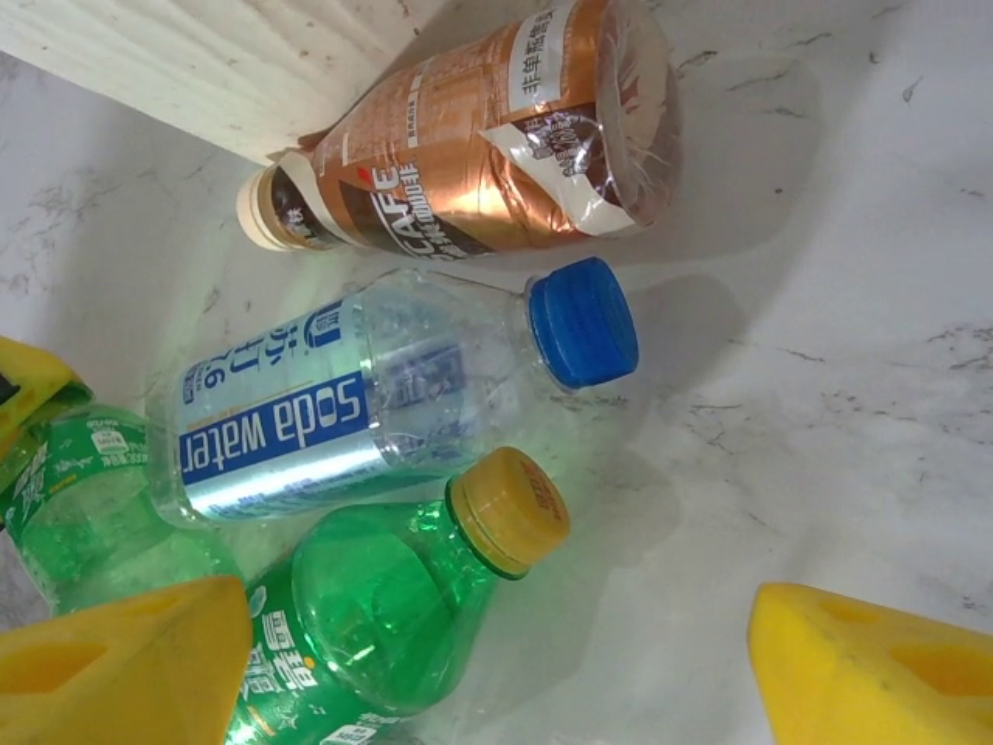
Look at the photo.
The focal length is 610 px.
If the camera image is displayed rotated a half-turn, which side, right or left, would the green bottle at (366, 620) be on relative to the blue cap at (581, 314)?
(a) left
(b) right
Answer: (b) right
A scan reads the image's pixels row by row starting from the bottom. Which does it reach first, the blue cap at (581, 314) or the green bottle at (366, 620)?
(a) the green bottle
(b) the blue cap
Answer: (a) the green bottle
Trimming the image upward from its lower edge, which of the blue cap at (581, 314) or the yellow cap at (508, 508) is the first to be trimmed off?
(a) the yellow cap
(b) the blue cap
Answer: (a) the yellow cap
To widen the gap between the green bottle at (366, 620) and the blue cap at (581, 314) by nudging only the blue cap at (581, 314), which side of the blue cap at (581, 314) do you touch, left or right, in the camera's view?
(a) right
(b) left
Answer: (b) left
